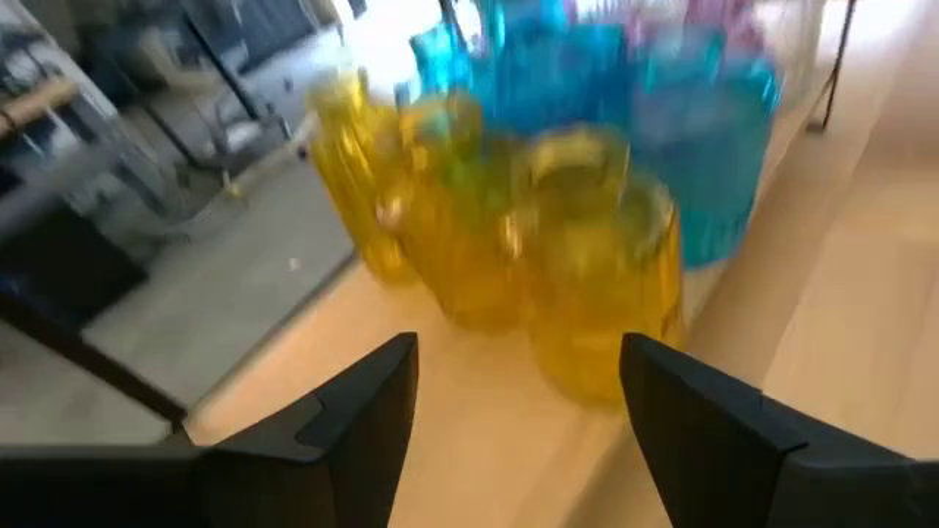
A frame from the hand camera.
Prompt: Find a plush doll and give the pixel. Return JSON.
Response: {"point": null}

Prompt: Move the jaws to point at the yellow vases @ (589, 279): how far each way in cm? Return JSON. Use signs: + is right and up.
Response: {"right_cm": 2.6, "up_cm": 0.1}

